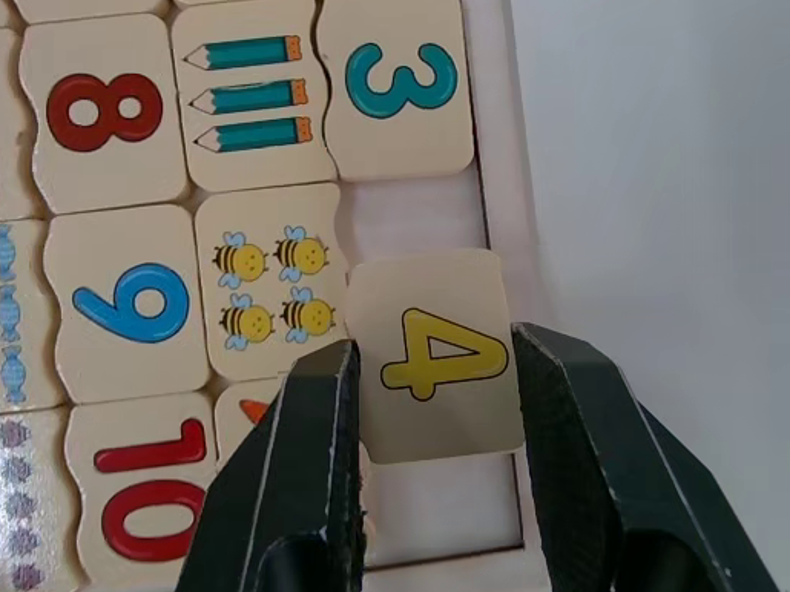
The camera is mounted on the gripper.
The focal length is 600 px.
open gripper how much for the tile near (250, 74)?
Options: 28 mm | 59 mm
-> 28 mm
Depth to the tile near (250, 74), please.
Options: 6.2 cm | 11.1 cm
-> 11.1 cm
